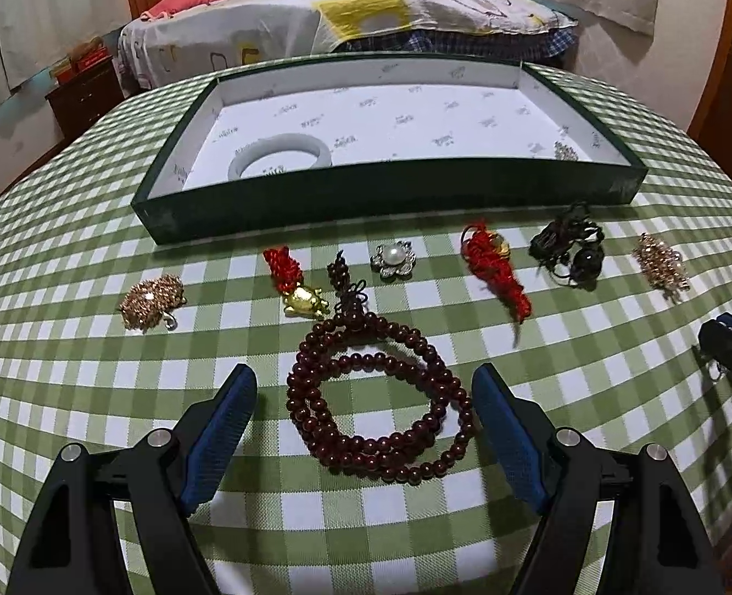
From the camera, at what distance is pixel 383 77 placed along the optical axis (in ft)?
0.943

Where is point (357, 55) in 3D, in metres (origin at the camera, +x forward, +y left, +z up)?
(0.269, 0.009, 0.235)

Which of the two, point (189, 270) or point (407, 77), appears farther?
point (407, 77)

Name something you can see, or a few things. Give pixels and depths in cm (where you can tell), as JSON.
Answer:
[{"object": "green-and-white checked tablecloth", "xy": [91, 367], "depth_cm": 12.9}, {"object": "coiled dark red bead necklace", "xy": [376, 406]}]

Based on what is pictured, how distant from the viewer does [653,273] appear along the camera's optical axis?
0.492ft

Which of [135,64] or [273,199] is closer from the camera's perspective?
[273,199]

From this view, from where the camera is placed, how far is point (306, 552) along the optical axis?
91 millimetres

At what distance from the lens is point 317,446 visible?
0.110 m

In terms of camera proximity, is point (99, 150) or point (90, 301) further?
point (99, 150)

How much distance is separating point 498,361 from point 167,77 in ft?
4.865

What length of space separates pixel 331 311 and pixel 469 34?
0.874m

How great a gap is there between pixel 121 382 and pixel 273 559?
0.104 m

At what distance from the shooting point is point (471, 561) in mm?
87

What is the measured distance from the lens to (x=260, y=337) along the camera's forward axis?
0.463ft

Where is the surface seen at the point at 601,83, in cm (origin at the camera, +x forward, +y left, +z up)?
(42.3, -44.5, 39.4)

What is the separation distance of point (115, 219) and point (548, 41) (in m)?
1.535

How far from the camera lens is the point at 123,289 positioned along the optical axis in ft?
0.516

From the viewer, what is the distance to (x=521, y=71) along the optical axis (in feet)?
0.915
